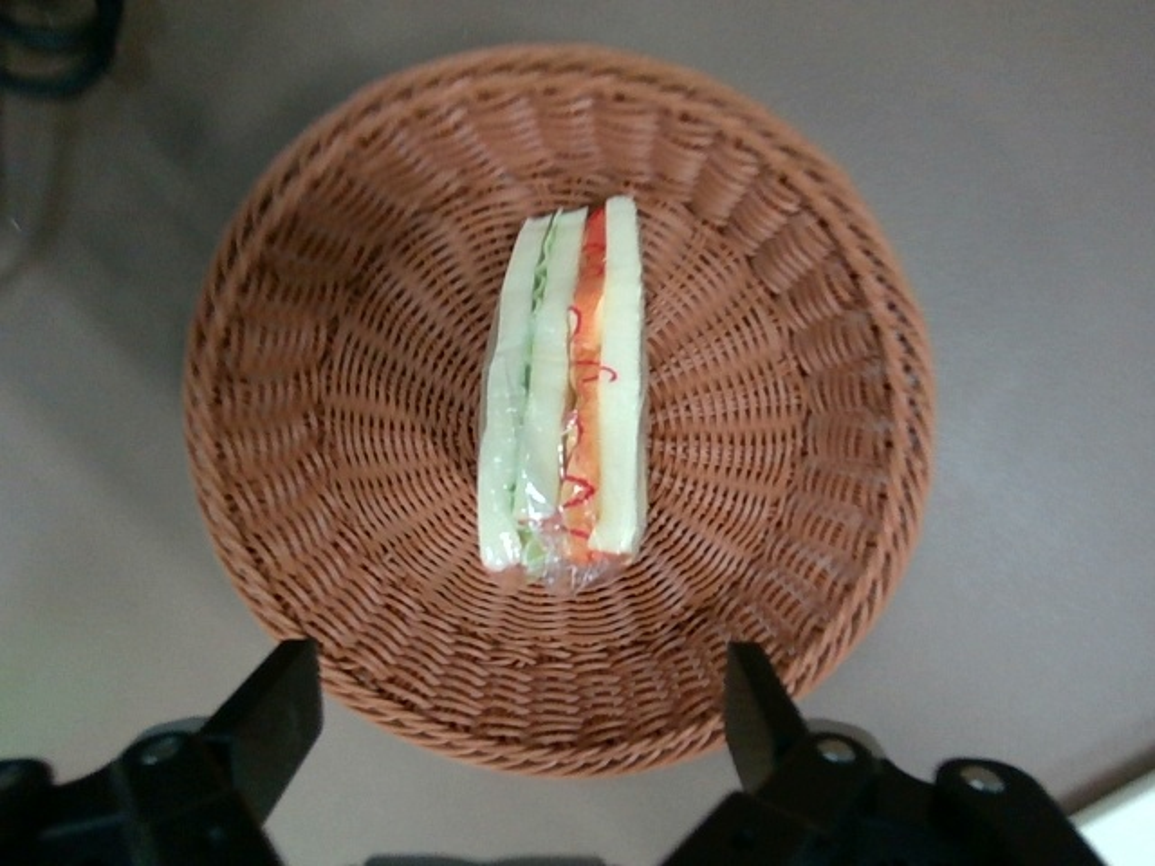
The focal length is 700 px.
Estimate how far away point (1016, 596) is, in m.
0.32
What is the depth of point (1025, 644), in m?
0.33
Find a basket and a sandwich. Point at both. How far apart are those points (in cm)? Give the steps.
Basket: at (325, 271), depth ≈ 28.5 cm
Sandwich: at (563, 388), depth ≈ 22.8 cm
Offset in the image plane ≈ 11.2 cm
Depth offset = 28.5 - 22.8 = 5.7 cm
Distance = sqrt(offset in the image plane^2 + depth offset^2) = sqrt(11.2^2 + 5.7^2) = 12.6 cm
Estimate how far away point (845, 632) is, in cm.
28.0
